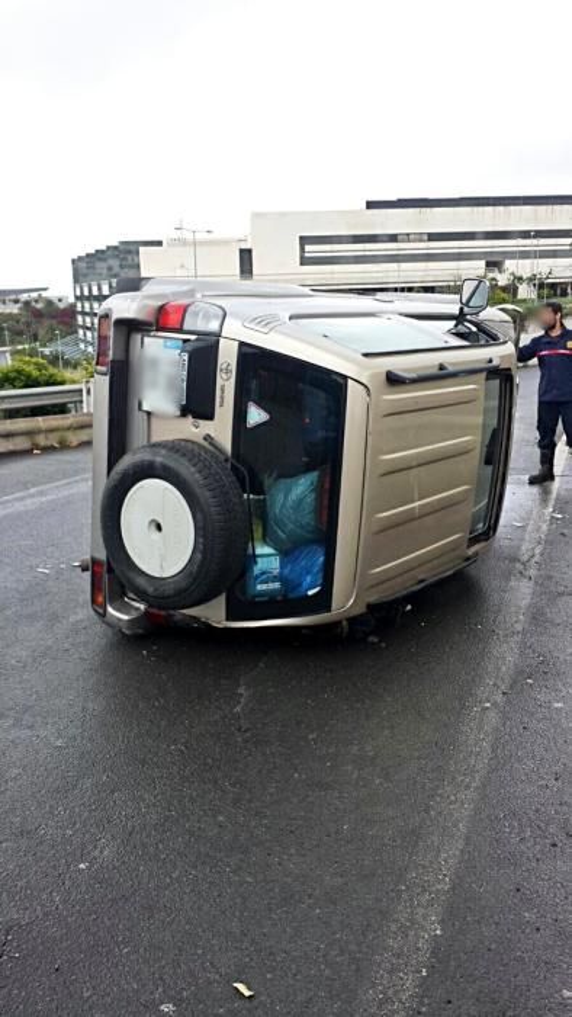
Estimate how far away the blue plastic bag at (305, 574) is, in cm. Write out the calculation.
Opposite edges: (302, 546), (302, 598)
Physical span ~ 26.9 cm
Span in pixels = 598 - 546 = 52 px
Focal length ~ 830 px
Distance from the camera = focal length * physical span / span in pixels = 830 * 26.9 / 52 = 429.4 cm
